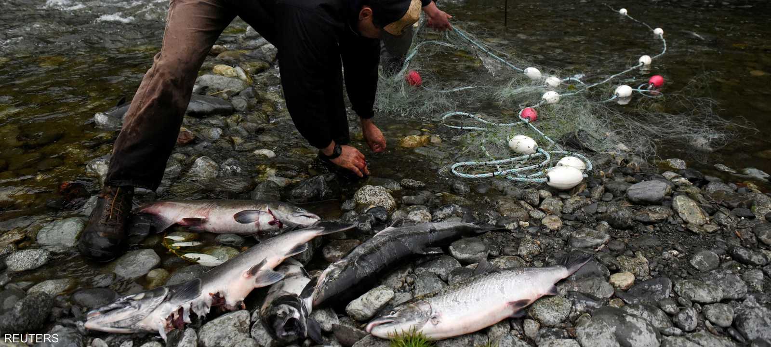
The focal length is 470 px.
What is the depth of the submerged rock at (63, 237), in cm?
368.9
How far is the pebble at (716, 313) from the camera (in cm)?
300.6
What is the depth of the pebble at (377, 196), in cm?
428.5
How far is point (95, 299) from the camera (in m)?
3.14
